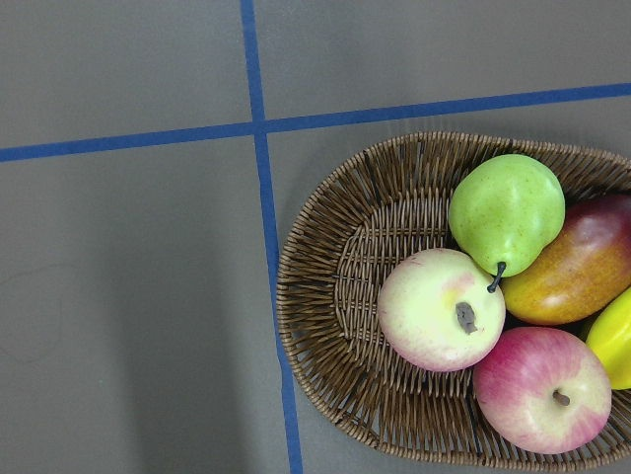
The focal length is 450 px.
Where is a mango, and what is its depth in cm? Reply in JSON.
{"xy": [577, 268], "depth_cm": 29.0}
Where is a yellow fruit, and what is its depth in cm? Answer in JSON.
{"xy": [612, 341], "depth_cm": 29.3}
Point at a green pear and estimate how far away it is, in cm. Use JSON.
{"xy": [506, 212], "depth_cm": 28.1}
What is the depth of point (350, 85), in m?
0.36
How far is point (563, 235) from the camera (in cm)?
29.8
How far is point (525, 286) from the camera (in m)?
0.30
